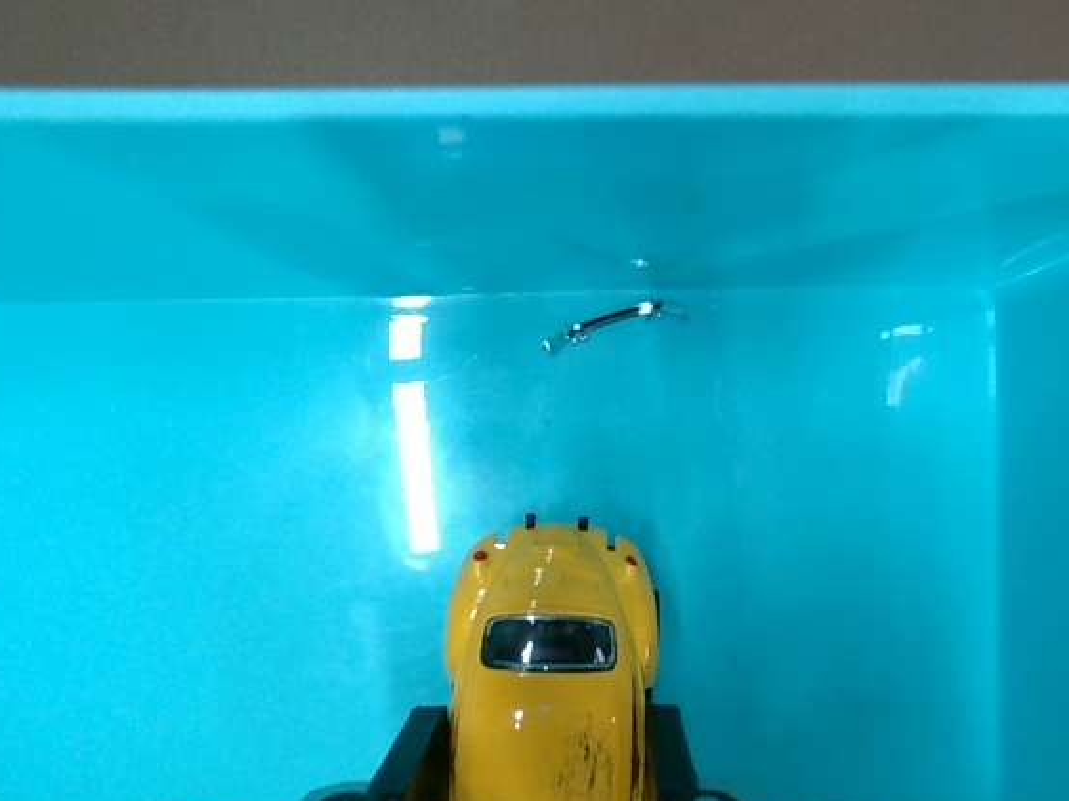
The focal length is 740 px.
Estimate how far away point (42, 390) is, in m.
0.20
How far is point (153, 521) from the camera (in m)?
0.20
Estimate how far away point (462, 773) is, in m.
0.14
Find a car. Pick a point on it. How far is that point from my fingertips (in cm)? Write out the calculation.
Where the fingertips would meet: at (543, 745), depth ≈ 16.4 cm
Car: at (552, 634), depth ≈ 14.7 cm
Forward = object depth − fingertip depth = 14.7 − 16.4 = -1.7 cm
Right of the fingertips ≈ 0.3 cm
Down from the fingertips ≈ -2.9 cm
Distance = √(forward² + right² + down²) = √((-1.7)² + 0.3² + (-2.9)²) = 3.4 cm
